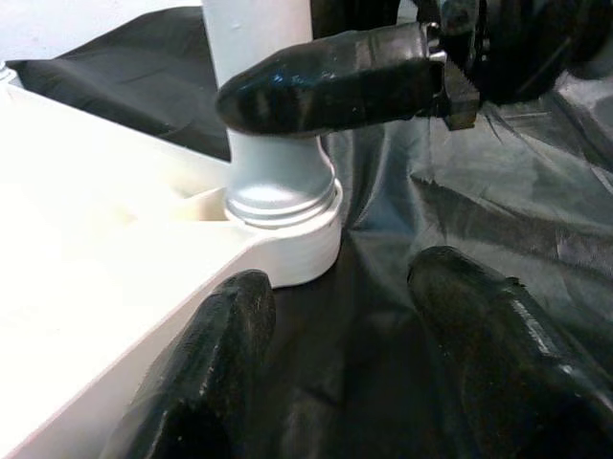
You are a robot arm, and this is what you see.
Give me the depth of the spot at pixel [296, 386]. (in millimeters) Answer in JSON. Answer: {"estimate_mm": 147}
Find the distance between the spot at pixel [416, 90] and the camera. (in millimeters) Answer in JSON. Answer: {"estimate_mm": 100}
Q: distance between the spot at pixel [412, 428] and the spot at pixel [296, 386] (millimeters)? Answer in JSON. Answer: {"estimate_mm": 44}
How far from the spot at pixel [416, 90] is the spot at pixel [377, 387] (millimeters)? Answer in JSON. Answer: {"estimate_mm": 105}
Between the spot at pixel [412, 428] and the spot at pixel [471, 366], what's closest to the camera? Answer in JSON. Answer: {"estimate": "spot at pixel [471, 366]"}
